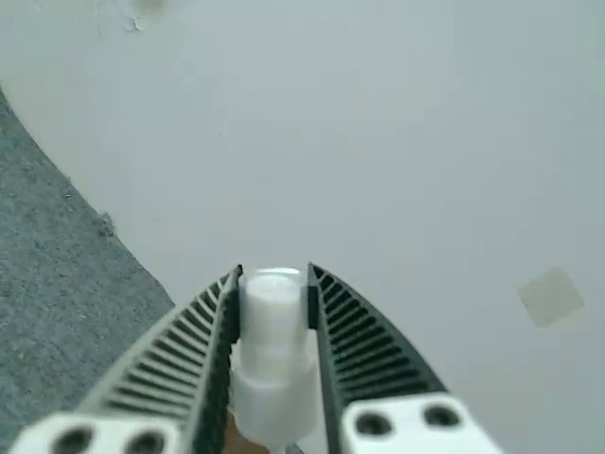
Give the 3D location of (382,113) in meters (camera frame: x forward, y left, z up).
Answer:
(0.404, -0.080, 0.105)

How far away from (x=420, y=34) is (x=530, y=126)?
0.436 feet

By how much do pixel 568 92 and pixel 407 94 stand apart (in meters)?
0.144

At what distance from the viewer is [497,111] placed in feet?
1.307

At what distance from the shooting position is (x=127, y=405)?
0.259 feet

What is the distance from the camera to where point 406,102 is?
0.401 metres

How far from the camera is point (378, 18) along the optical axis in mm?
386

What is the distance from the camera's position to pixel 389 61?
1.289ft

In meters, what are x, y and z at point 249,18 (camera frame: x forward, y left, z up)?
(0.390, 0.043, 0.186)

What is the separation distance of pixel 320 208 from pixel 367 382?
346mm

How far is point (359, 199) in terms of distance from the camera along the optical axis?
0.424 metres

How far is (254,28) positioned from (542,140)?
11.19 inches

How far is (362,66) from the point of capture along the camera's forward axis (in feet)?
1.297

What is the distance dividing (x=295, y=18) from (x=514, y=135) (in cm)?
22.9

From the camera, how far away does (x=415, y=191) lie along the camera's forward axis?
0.420 metres

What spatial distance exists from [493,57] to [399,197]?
0.148m

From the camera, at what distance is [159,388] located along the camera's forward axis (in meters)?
0.084

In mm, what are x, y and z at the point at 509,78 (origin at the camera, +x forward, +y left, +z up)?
(391, -192, 132)
